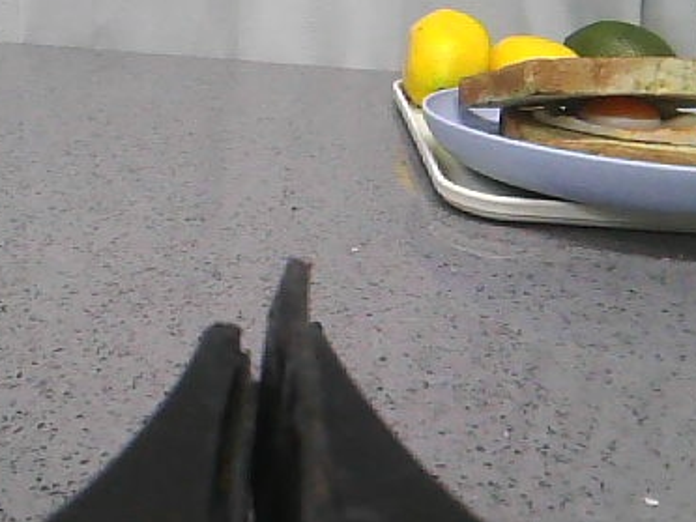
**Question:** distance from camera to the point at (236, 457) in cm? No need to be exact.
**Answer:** 10cm

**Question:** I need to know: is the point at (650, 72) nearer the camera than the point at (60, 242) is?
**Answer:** No

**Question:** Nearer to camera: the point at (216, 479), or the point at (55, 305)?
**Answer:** The point at (216, 479)

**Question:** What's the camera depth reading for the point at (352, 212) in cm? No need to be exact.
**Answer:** 47cm

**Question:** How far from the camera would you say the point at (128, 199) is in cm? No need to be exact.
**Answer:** 45cm

